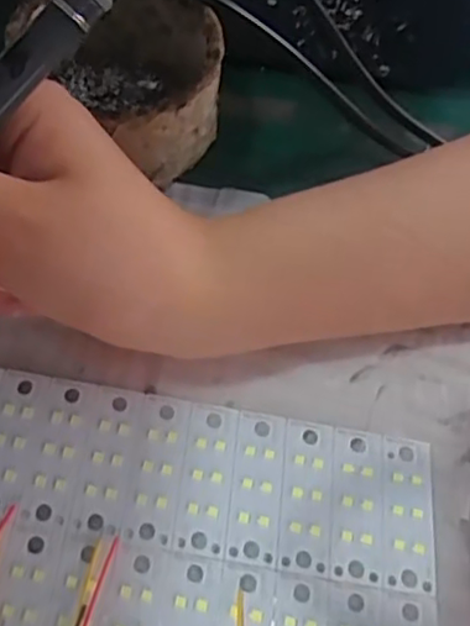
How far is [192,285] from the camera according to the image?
0.700ft

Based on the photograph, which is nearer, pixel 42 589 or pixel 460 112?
pixel 42 589

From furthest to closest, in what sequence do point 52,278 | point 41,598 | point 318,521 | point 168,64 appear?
point 168,64 → point 318,521 → point 41,598 → point 52,278

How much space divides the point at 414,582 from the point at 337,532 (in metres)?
0.026

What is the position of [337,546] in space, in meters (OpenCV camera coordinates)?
(0.031, 0.070, 0.240)

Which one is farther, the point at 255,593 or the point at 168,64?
the point at 168,64

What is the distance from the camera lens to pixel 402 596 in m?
0.236

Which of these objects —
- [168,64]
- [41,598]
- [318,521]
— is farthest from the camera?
[168,64]

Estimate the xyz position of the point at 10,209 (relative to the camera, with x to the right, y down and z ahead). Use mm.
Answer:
(-59, -27, 185)

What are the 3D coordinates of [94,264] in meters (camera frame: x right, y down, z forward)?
(-0.039, -0.013, 0.197)

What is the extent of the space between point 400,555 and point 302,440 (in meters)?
0.044

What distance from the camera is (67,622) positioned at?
21.9 centimetres

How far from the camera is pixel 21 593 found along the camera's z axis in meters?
0.220

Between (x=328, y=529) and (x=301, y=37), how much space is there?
197mm

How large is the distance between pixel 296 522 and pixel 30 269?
0.116 meters

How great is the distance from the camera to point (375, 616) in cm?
23.3

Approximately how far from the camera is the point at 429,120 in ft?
1.075

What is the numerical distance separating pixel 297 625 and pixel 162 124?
6.54 inches

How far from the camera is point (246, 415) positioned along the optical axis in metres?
0.252

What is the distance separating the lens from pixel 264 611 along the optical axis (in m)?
0.229

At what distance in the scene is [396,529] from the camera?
0.801 feet

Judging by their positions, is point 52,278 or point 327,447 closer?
point 52,278

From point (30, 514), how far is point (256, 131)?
0.180 m
